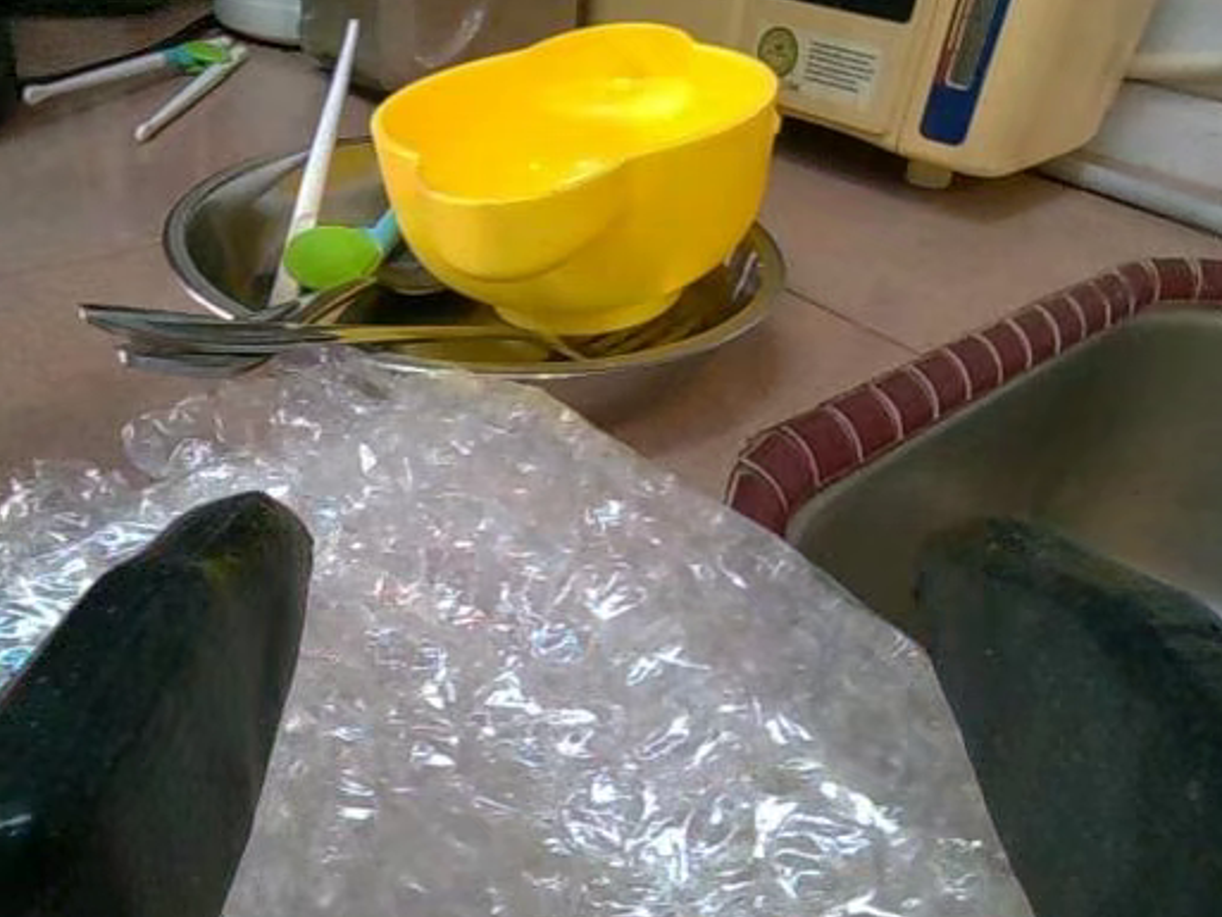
| width across the bowl at (599, 232) | 94 millimetres |
| the thin white stick at (318, 167) or the bowl at (599, 232) farther away | The thin white stick |
